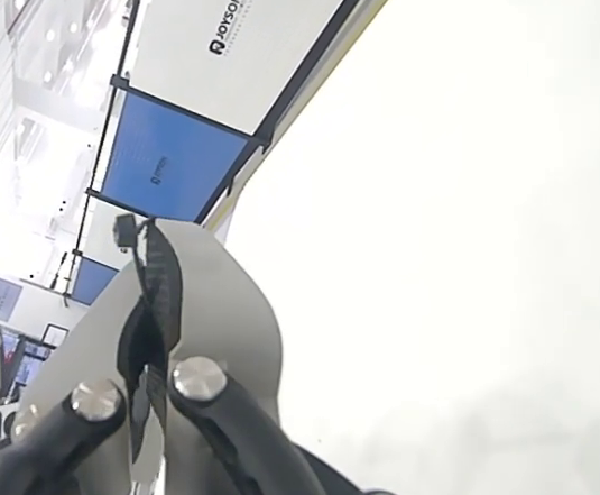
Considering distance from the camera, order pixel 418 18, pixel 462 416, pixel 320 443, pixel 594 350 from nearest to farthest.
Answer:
1. pixel 594 350
2. pixel 462 416
3. pixel 320 443
4. pixel 418 18

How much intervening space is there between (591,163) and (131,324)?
183mm

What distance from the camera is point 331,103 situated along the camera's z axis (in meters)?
0.510

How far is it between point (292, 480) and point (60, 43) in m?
6.539

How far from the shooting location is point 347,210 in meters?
0.389

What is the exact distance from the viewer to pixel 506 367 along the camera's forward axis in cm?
20.9

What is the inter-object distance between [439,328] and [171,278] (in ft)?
0.558

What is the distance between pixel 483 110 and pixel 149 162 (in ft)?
9.529

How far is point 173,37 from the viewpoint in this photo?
7.545 feet

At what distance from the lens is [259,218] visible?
1.936ft

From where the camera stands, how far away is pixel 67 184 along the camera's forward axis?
5.538 m

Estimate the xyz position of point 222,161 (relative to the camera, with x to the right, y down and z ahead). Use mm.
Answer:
(-488, -503, 2931)

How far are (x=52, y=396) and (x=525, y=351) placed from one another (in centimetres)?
17.2

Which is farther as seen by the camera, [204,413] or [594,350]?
[594,350]

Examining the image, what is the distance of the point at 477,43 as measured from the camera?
318 millimetres

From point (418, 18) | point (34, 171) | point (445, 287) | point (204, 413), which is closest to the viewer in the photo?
point (204, 413)

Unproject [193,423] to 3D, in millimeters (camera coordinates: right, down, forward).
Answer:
(-19, 30, 82)

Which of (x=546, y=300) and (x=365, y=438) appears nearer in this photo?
(x=546, y=300)

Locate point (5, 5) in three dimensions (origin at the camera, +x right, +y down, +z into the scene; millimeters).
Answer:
(-3081, -2543, 4677)

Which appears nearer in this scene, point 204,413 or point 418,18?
point 204,413

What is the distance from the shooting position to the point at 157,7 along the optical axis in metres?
2.176

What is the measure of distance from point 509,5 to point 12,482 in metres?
0.325

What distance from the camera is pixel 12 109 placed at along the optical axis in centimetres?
526.5
